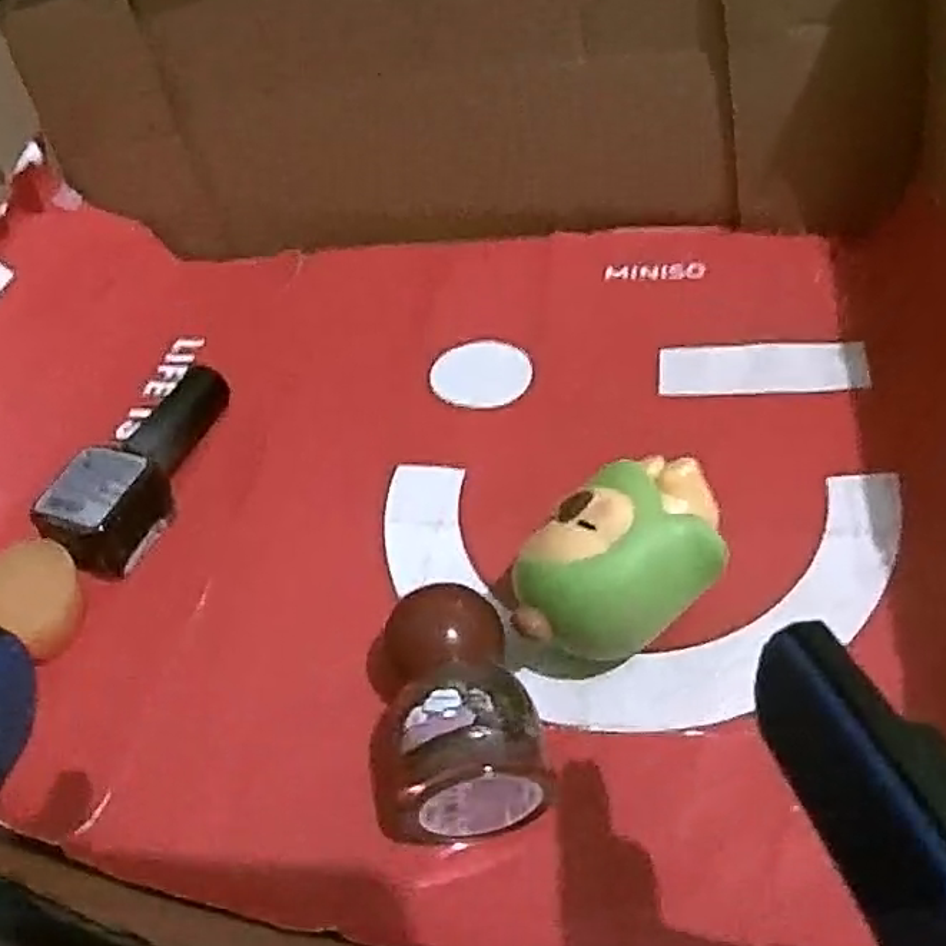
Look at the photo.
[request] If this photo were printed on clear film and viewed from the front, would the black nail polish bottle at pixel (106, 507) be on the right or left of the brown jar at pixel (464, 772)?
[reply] Left.
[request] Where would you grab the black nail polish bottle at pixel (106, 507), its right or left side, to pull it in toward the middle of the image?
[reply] Right.
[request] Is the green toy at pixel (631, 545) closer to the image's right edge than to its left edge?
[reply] Yes.
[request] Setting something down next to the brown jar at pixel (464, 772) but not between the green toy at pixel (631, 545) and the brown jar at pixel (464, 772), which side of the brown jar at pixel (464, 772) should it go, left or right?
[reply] Left.
